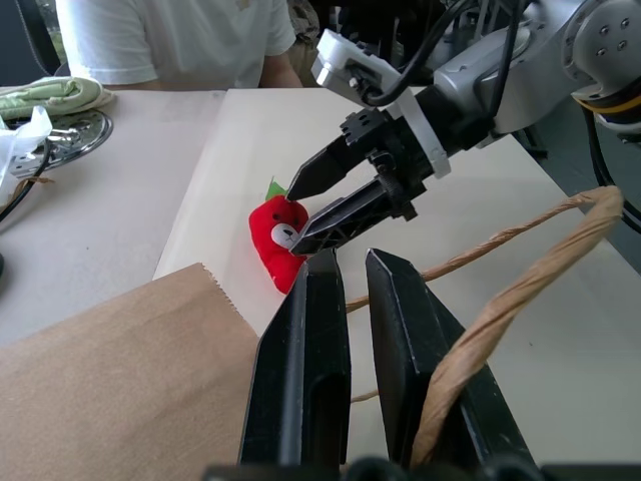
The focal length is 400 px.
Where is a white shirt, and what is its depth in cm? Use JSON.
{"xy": [212, 44], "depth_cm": 73.0}
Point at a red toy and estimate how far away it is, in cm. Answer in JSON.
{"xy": [276, 222], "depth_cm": 29.7}
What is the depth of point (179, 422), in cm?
13.3
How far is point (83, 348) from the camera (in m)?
0.15
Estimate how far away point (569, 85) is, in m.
0.23
